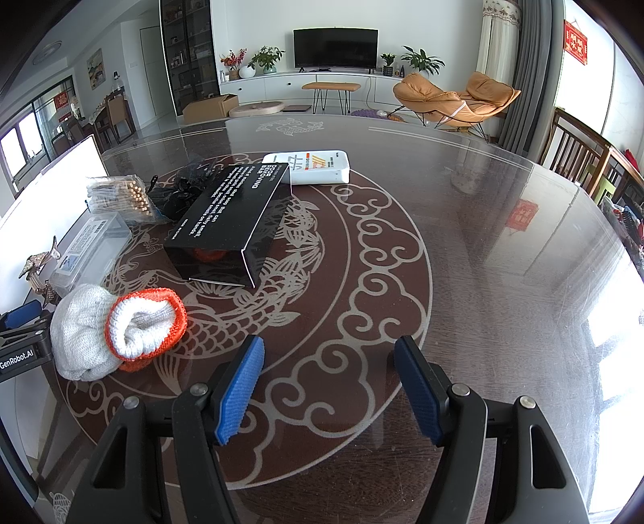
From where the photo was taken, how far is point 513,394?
100 millimetres

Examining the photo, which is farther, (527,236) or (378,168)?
(378,168)

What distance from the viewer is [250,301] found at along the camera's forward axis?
0.143 m

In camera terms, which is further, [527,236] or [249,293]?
[527,236]

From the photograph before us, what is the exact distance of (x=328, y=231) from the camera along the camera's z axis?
0.589 ft

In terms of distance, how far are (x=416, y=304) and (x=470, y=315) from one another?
3.7 centimetres

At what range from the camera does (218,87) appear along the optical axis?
2.096 m

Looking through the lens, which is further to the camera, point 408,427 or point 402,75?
point 402,75

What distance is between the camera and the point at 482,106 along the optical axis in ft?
3.755

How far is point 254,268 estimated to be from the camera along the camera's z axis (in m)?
0.142

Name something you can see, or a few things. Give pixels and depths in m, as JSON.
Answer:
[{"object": "glove", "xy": [117, 335], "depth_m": 0.081}, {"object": "black box", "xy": [233, 222], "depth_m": 0.135}, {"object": "white packet", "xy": [318, 168], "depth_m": 0.212}]

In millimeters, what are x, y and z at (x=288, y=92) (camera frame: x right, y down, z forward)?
(-393, -1939, 2058)

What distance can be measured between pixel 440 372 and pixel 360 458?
0.053 m

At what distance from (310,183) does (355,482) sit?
0.223 meters

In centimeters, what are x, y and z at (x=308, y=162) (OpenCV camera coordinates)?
(-1.6, -10.9, 21.8)

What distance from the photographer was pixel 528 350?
116 millimetres

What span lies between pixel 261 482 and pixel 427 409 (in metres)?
0.080

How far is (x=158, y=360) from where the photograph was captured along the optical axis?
116 millimetres
